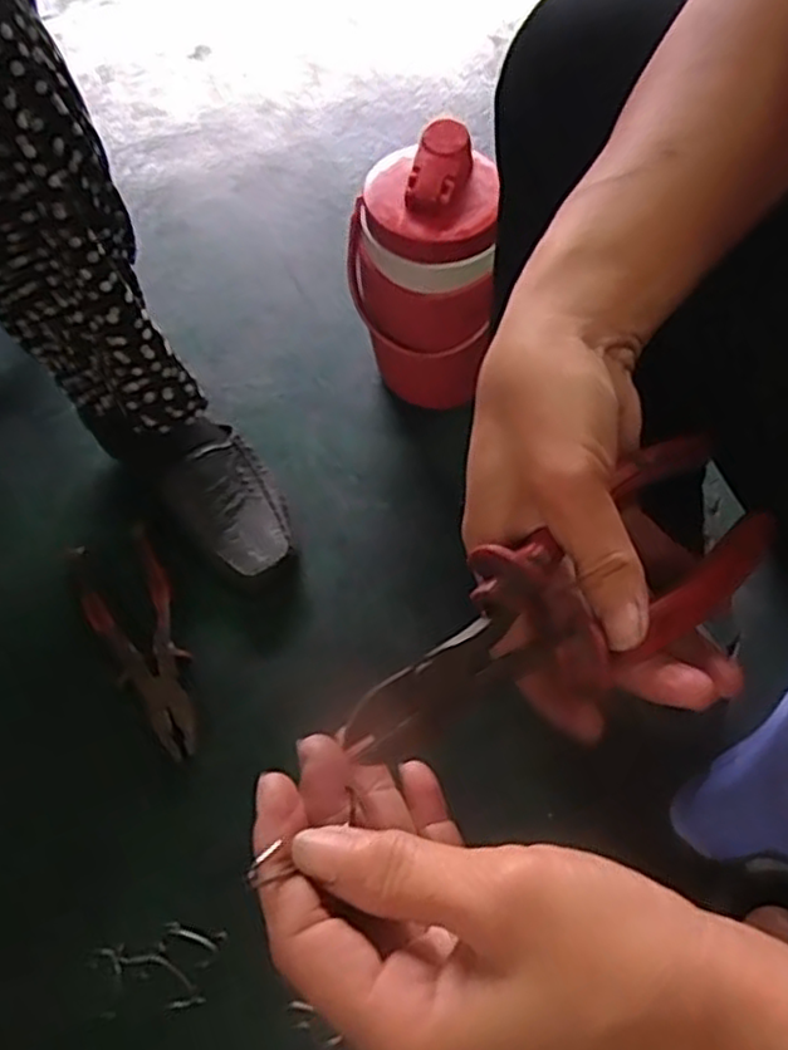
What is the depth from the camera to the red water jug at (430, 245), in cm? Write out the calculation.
Opposite edges: (440, 116), (423, 409)
Physical size across the view ≈ 24.1 cm
Apparent size = √((440 − 423)² + (409 − 116)²) = 293 px
Focal length ≈ 810 px
Depth = focal length × physical size ÷ apparent size = 810 × 24.1 ÷ 293 = 66.6 cm
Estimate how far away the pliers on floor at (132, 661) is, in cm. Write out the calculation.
Opposite edges: (85, 547), (170, 756)
Physical size across the view ≈ 17.3 cm
Apparent size = √((170 − 85)² + (756 − 547)²) = 226 px
Depth = focal length × physical size ÷ apparent size = 810 × 17.3 ÷ 226 = 62.0 cm
